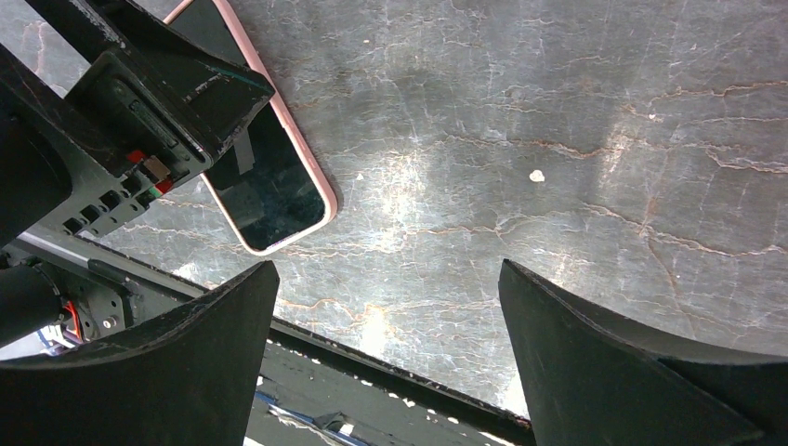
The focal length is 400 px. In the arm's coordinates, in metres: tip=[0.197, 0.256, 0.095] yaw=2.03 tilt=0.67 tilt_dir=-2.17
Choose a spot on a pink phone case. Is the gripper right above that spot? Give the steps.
Pink phone case: pixel (316, 172)
Spot straight below the gripper: (444, 211)
Error right in the picture ≈ -0.077 m
Error up in the picture ≈ 0.019 m
Picture right, in the arm's axes = (cos(yaw), sin(yaw)) = (cos(2.03), sin(2.03)) = (-0.443, 0.896)
Picture up, in the arm's axes = (-sin(yaw), cos(yaw)) = (-0.896, -0.443)
Move = error right × picture right + error up × picture up = -0.077 × (-0.443, 0.896) + 0.019 × (-0.896, -0.443) = (0.017, -0.077) m
New position = tip + move = (0.197, 0.256) + (0.017, -0.077) = (0.214, 0.179) m
Distance to move = √(0.017² + (-0.077)²) = 0.079 m
Lined up (within 0.02 m)? 0.079 ≥ 0.02, so no
